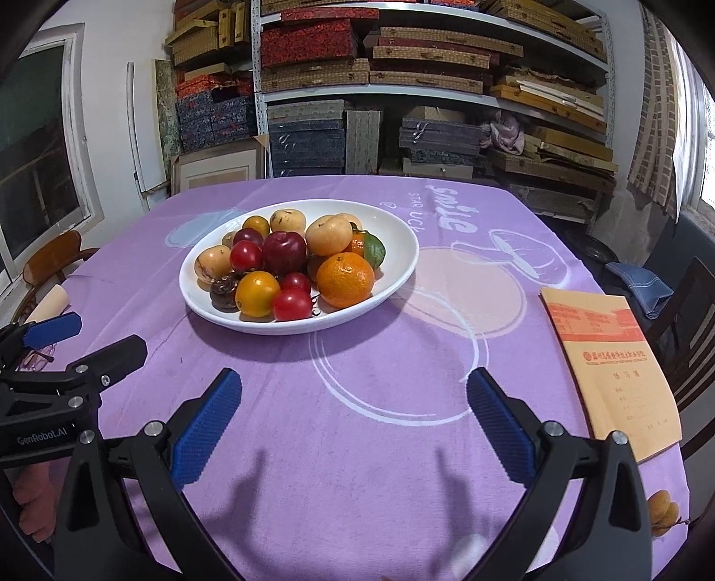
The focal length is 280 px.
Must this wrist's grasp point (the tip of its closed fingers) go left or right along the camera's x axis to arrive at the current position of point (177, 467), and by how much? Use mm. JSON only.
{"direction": "left", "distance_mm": 50}

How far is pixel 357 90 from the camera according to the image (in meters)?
1.006

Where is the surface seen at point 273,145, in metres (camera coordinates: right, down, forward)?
(-0.416, -0.776, 1.233)

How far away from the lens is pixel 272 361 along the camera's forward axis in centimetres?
20.4

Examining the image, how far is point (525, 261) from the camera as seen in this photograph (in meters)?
0.317

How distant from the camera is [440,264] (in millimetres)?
308

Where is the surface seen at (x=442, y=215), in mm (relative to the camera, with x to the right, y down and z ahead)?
(147, -131, 424)

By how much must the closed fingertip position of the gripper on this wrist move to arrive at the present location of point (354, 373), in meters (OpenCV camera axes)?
(-0.001, 0.021, 0.066)

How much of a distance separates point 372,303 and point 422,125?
1230 millimetres

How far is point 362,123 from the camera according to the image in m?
1.137

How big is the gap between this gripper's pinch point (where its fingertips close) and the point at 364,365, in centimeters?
7.3

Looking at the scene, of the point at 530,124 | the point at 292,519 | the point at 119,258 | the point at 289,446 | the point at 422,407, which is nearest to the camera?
the point at 292,519

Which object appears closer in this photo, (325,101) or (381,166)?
(325,101)

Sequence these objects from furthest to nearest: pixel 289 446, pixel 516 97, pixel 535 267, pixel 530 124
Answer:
pixel 530 124, pixel 516 97, pixel 535 267, pixel 289 446

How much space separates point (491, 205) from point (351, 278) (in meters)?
0.426

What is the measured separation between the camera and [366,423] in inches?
6.44

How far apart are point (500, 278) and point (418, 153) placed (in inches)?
42.86

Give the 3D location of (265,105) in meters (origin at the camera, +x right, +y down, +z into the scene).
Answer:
(-0.449, -0.962, 1.103)

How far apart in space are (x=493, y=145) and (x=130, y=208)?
1961 millimetres

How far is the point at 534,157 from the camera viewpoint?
3.171 ft

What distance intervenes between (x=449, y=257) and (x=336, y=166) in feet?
3.784

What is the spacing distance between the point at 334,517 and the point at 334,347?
129 millimetres

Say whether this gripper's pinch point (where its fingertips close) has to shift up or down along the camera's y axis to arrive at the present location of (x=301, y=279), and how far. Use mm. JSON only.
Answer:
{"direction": "up", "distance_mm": 49}

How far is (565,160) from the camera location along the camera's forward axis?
35.62 inches

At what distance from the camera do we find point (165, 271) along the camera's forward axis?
315mm

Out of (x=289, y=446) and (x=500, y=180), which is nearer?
(x=289, y=446)

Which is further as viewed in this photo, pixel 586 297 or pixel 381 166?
pixel 381 166
